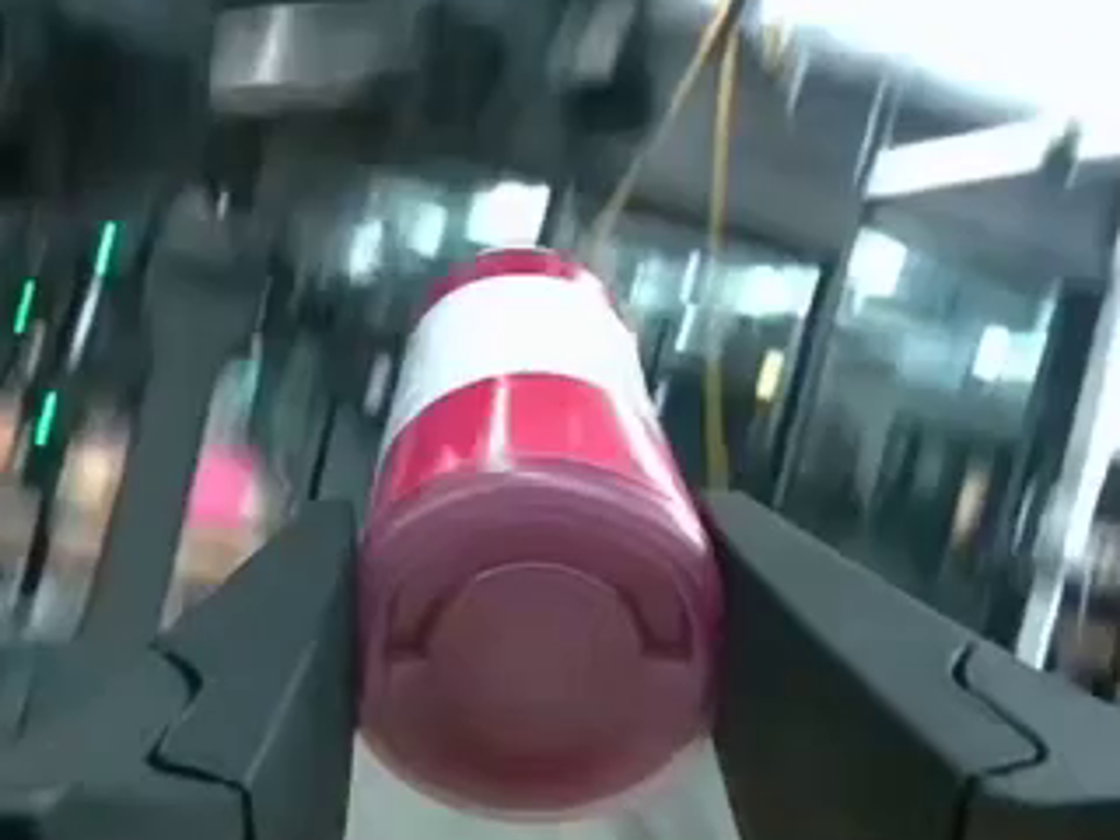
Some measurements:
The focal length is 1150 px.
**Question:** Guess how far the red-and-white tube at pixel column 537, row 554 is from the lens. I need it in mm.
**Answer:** 91 mm.

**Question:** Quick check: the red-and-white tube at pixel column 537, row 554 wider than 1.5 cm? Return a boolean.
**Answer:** True

